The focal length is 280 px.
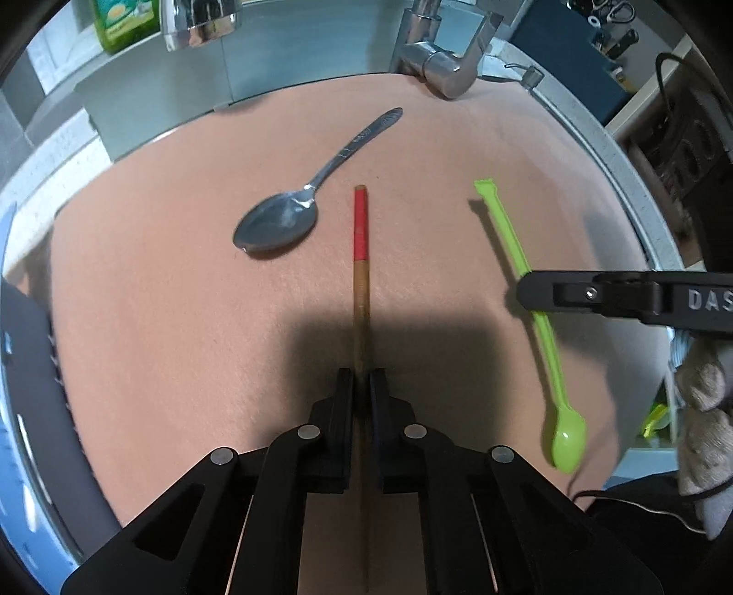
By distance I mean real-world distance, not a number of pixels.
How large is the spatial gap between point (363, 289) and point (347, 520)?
0.112 meters

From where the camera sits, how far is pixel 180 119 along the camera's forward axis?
0.607 feet

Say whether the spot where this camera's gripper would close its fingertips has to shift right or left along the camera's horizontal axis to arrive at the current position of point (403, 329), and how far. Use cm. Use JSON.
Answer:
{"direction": "right", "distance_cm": 2.0}

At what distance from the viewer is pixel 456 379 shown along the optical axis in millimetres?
129

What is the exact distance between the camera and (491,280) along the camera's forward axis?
148 millimetres

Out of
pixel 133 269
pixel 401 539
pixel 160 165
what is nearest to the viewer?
pixel 401 539

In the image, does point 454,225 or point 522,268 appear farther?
point 454,225

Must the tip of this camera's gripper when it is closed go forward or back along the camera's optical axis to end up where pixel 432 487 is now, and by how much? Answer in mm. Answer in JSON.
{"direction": "back", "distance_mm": 74}

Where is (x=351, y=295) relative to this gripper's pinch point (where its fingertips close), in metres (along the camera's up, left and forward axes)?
(0.038, 0.005, 0.004)

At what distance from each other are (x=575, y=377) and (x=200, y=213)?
0.250 metres

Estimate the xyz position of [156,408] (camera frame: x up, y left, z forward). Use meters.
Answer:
(-0.052, 0.102, 0.106)

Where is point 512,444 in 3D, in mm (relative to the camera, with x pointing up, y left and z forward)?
(-76, -80, 122)

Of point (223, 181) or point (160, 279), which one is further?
point (223, 181)

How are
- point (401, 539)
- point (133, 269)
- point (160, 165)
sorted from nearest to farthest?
point (401, 539) < point (133, 269) < point (160, 165)

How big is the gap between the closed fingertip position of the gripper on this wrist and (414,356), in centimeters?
2.7

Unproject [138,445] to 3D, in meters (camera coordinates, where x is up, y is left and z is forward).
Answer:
(-0.075, 0.117, 0.099)

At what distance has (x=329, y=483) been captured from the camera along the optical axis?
0.066m

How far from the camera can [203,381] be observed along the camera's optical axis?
114 mm

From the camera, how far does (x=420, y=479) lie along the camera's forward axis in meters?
0.065

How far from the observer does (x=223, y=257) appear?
0.432 ft

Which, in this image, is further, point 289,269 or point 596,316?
point 596,316

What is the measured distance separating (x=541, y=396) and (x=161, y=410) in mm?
203

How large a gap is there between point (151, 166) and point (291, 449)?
0.208 meters

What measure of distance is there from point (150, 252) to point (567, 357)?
260 mm

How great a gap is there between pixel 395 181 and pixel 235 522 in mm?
177

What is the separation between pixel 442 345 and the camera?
0.133 metres

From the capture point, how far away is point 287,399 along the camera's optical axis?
11.7 cm
